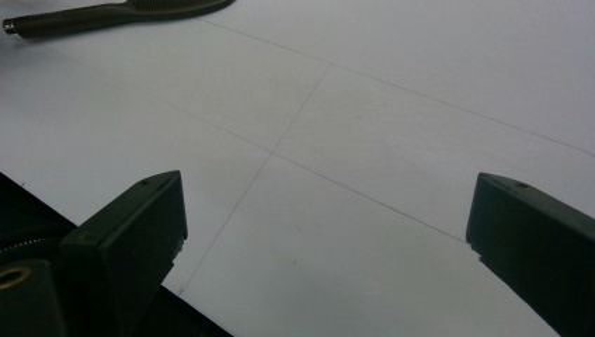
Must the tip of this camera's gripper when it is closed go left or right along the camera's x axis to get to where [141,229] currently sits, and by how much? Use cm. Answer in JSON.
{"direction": "left", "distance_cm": 4.4}

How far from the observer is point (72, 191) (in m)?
0.219

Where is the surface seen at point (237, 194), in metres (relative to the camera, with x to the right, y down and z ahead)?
(-0.040, 0.018, 0.207)

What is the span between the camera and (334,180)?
0.671 ft

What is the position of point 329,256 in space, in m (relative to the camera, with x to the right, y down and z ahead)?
(0.019, 0.053, 0.184)

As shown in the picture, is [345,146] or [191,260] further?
[345,146]

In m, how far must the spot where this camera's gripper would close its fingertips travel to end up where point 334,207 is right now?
0.088

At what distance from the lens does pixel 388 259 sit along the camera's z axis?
0.180 m

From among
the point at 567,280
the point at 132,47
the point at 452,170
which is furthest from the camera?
the point at 132,47

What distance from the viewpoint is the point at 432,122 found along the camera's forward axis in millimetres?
217

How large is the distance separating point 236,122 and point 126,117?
3.61 inches

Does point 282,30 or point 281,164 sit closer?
point 281,164

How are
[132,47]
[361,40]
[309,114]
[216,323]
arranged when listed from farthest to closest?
[132,47]
[361,40]
[309,114]
[216,323]

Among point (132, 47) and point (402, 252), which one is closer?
point (402, 252)

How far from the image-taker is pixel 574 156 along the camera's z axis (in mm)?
196

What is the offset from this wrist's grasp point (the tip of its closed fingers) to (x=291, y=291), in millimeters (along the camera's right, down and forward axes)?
(-12, 65, 65)

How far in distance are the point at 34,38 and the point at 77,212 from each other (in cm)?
20.8

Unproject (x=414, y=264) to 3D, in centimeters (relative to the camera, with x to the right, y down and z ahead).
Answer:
(6.9, 5.6, 17.7)

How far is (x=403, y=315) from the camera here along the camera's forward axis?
0.546 ft

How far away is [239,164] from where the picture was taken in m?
0.216

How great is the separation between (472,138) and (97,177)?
0.880ft

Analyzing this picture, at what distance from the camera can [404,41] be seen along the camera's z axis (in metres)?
0.252

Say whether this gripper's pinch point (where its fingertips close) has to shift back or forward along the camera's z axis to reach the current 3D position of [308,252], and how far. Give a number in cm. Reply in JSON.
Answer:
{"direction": "forward", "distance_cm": 7.3}

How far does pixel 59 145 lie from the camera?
238 millimetres

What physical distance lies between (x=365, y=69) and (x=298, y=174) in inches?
4.12

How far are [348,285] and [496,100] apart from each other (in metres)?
0.170

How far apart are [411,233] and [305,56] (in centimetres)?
16.3
